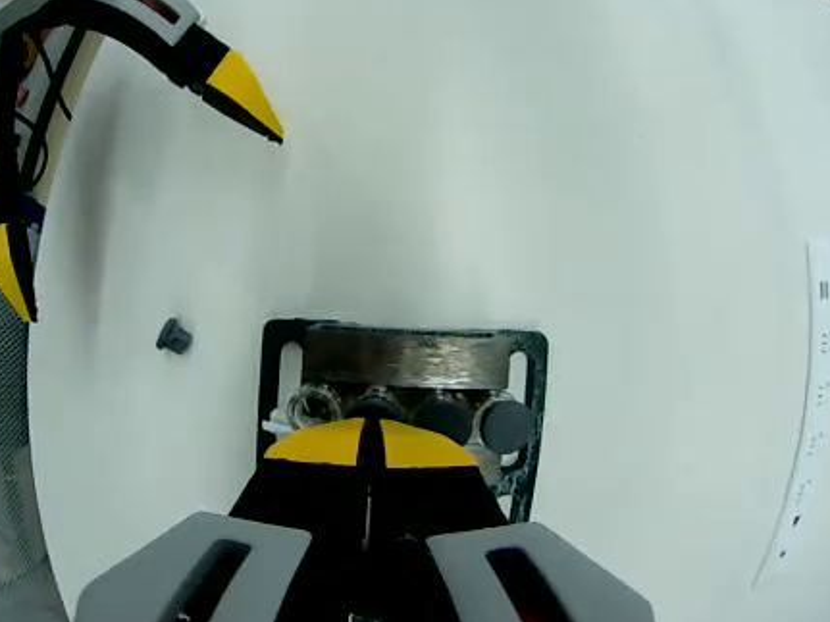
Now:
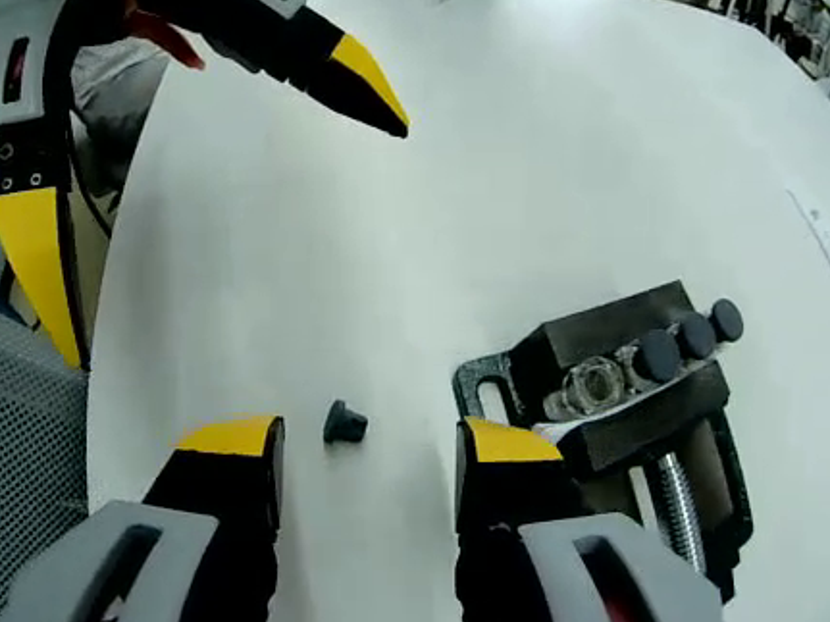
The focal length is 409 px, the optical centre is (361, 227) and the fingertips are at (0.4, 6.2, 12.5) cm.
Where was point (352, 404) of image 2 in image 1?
[184, 323]
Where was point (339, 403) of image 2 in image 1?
[172, 321]
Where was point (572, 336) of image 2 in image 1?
[330, 351]
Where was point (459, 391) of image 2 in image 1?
[264, 342]
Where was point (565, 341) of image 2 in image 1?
[320, 354]
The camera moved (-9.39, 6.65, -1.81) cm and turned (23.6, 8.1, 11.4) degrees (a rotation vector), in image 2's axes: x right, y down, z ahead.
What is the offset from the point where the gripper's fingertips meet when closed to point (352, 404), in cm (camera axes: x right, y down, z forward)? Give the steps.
Same point in image 1: (184, 323)
Lens distortion: too large to triangulate
Depth by eye ≈ 16.4 cm
Right of the camera ≈ -0.4 cm
Down from the camera ≈ 7.6 cm
From the fingertips = (right, down, depth) - fingertips = (-0.4, 7.6, 16.4) - (0.4, 6.2, 12.5) = (-0.8, 1.4, 3.9) cm
If I closed now, would that point be between the fingertips? no
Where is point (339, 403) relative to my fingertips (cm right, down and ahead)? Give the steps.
Same point in image 1: (172, 321)
Lens distortion: too large to triangulate
Depth by eye ≈ 15.5 cm
Right of the camera ≈ -0.9 cm
Down from the camera ≈ 7.2 cm
From the fingertips = (right, down, depth) - fingertips = (-0.9, 7.2, 15.5) - (0.4, 6.2, 12.5) = (-1.3, 1.0, 3.0) cm
If I closed now, would that point be between the fingertips? no
